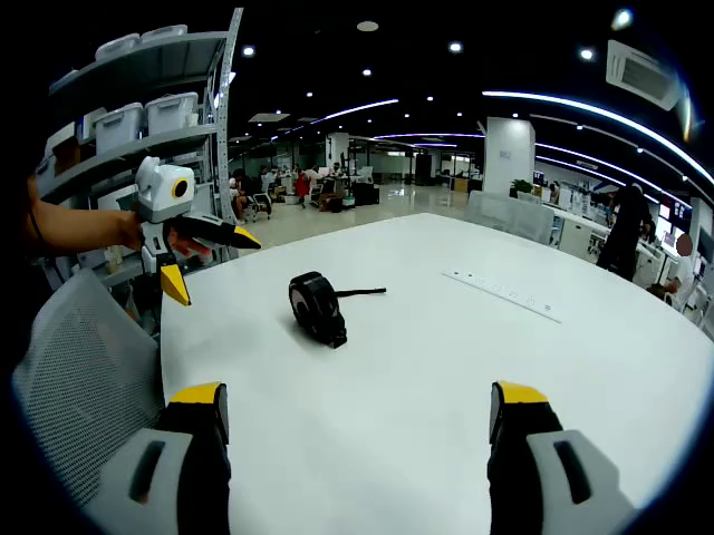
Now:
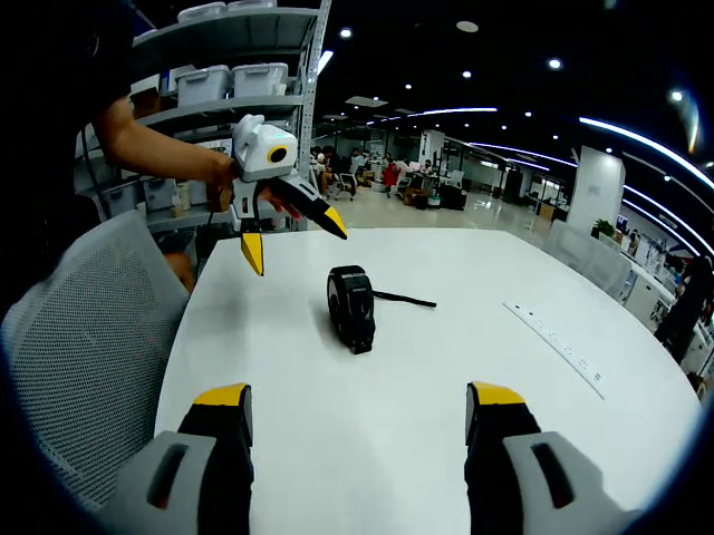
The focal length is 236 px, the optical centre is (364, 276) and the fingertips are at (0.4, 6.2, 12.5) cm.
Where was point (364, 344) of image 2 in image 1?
[340, 337]
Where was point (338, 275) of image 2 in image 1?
[300, 284]
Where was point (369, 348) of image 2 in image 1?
[345, 339]
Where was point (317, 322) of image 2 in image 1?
[289, 331]
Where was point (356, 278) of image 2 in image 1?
[316, 281]
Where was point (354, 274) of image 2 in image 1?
[313, 279]
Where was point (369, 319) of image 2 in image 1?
[337, 315]
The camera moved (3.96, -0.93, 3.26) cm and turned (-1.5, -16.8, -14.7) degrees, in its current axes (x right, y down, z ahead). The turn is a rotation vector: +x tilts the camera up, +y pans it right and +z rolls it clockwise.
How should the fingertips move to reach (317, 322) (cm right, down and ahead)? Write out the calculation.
Match in image 1: (289, 331)
Lens distortion: too large to triangulate
Depth by eye ≈ 33.4 cm
Right of the camera ≈ -6.8 cm
Down from the camera ≈ 6.8 cm
From the fingertips = (right, down, depth) − fingertips = (-6.8, 6.8, 33.4) − (0.4, 6.2, 12.5) = (-7.2, 0.6, 20.9) cm
Is that point where the fingertips would close? no
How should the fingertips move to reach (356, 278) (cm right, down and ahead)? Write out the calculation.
Match in image 1: (316, 281)
Lens distortion: small
Without the rotation = (316, 281) rotated by (1.5, 16.8, 14.7) degrees = (386, 271)
Parallax in x = 386 − 356 = 30 px
Pixels from centre = 386 − 364 = 22 px
Depth = (focal length × move right − pixels from centre × move ahead) ÷ parallax = (236 × 3.96 − 22 × 3.26) ÷ 30 = (934.56 − 71.72) ÷ 30 = 862.84 ÷ 30 = 28.8 cm
Right of the camera = (x − centre x) × depth ÷ focal length = (356 − 364) × 28.8 ÷ 236 = -1.0 cm
Down from the camera = (y − centre y) × depth ÷ focal length = (278 − 276) × 28.8 ÷ 236 = 0.2 cm
From the fingertips = (right, down, depth) − fingertips = (-1.0, 0.2, 28.8) − (0.4, 6.2, 12.5) = (-1.4, -6.0, 16.3) cm
Is that point where the fingertips would close? no
